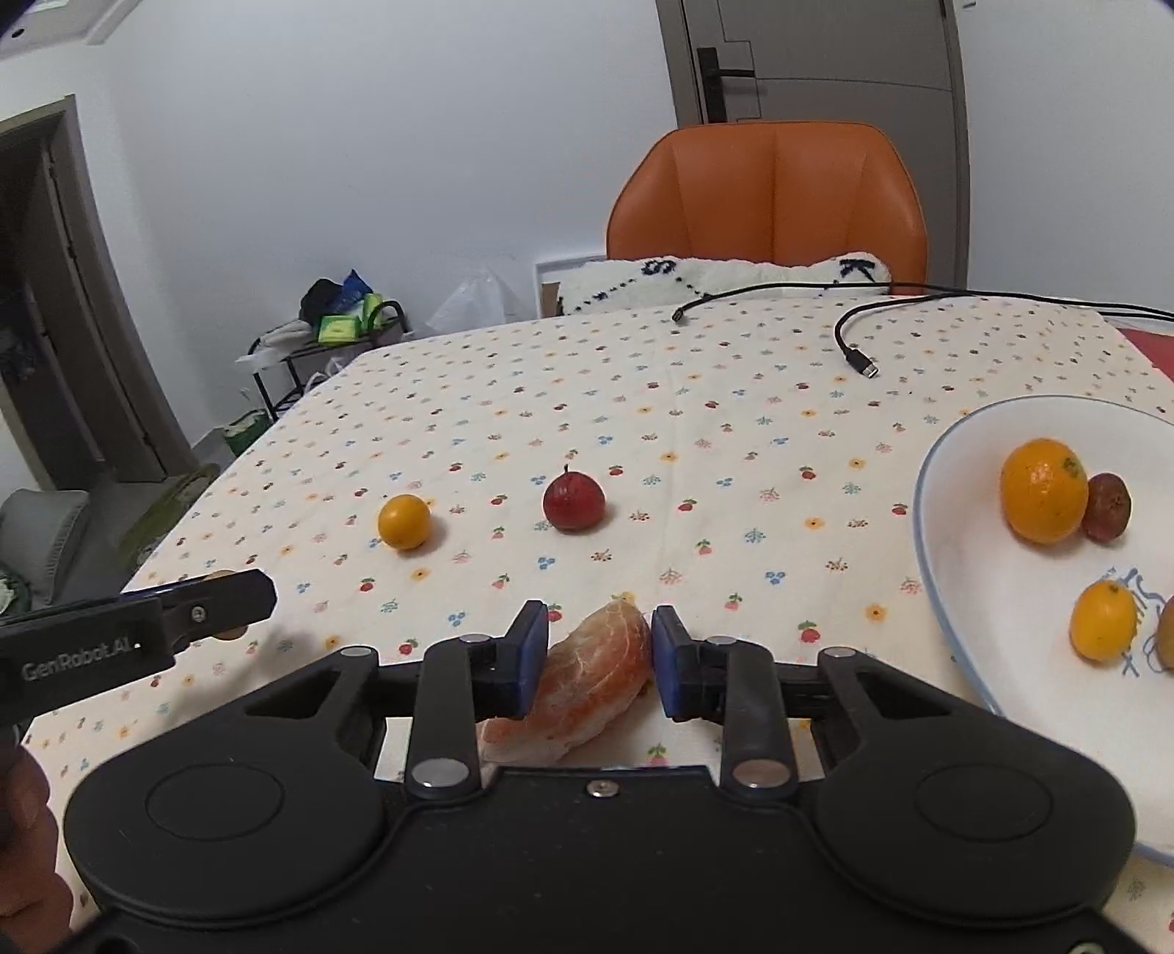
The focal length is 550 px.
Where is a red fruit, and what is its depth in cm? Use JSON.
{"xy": [572, 501], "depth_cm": 22.0}
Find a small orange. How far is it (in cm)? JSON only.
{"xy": [1041, 481], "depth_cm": 14.8}
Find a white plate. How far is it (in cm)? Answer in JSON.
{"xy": [1004, 594], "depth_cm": 14.9}
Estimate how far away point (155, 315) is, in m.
1.847
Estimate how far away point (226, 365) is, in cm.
202.7
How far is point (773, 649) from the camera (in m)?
0.163
